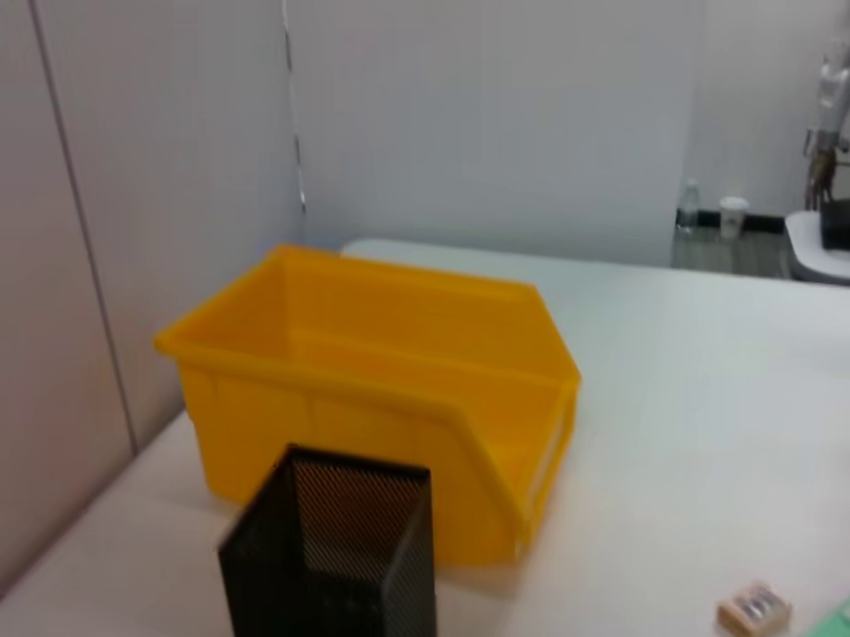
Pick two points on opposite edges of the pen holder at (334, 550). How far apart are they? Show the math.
Real size ≈ 9.4 cm
Opposite edges: (222, 542), (432, 542)
Size in pixels = 432 − 222 = 210 px
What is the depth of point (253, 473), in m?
0.486
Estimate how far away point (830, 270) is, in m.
2.001
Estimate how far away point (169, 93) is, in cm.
59.0
